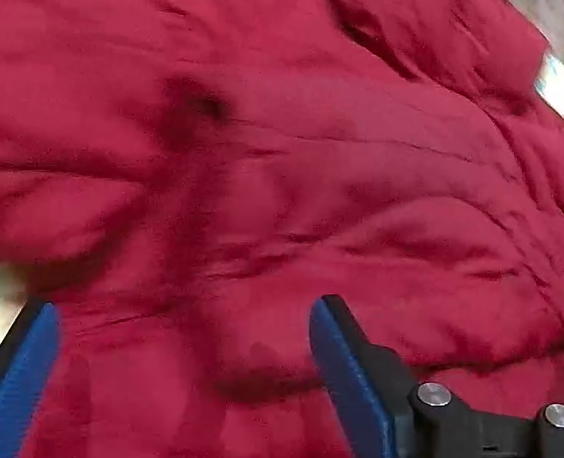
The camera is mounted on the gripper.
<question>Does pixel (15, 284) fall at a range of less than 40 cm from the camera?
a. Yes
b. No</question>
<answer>a</answer>
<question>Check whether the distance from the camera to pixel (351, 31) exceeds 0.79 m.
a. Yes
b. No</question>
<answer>b</answer>
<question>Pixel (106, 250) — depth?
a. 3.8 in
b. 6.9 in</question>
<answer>b</answer>
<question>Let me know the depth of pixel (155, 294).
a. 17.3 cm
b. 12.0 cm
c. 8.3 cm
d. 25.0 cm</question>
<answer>a</answer>
